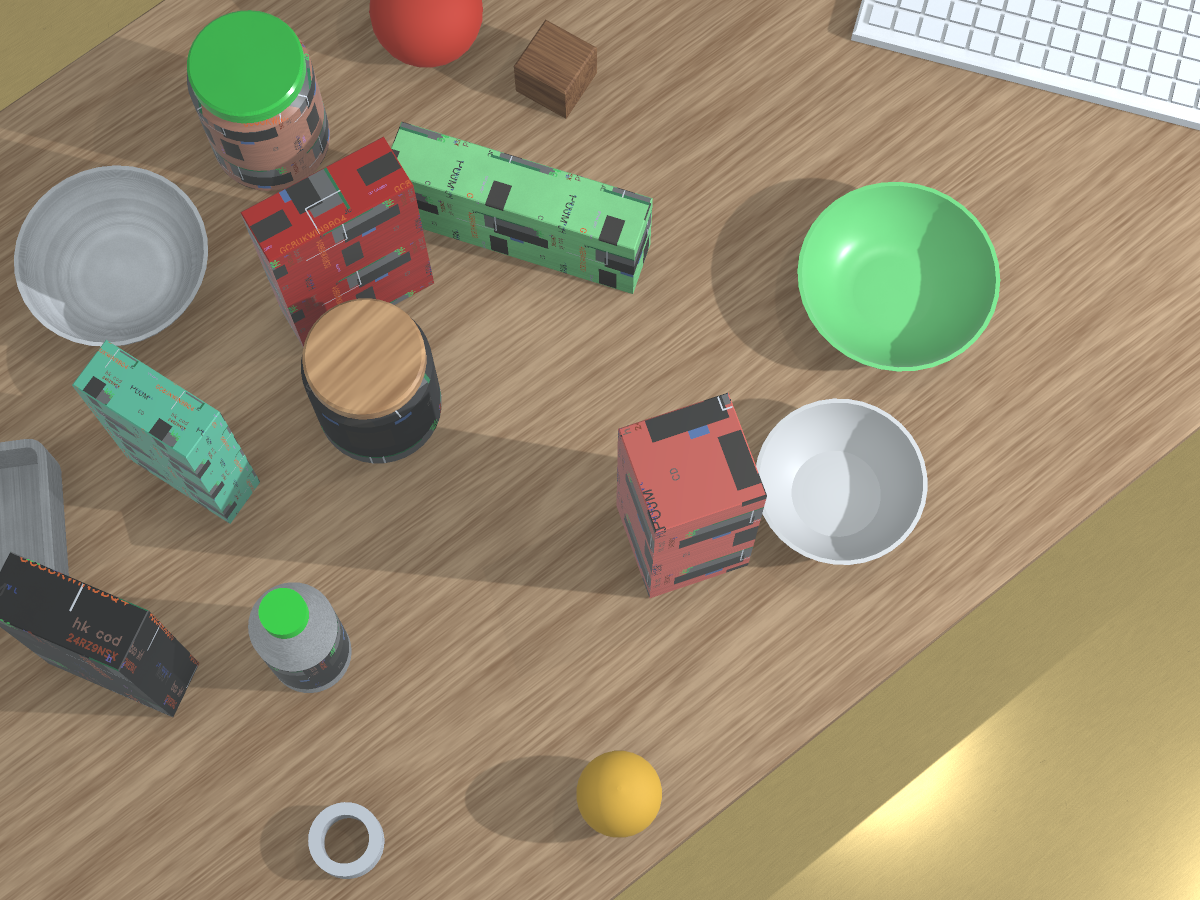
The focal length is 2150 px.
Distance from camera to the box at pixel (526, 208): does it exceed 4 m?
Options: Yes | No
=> No
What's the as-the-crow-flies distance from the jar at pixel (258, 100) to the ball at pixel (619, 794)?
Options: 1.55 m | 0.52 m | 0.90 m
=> 0.52 m
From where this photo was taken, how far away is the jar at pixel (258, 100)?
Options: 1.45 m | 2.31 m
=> 1.45 m
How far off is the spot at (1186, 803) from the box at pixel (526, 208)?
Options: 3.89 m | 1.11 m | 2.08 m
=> 1.11 m
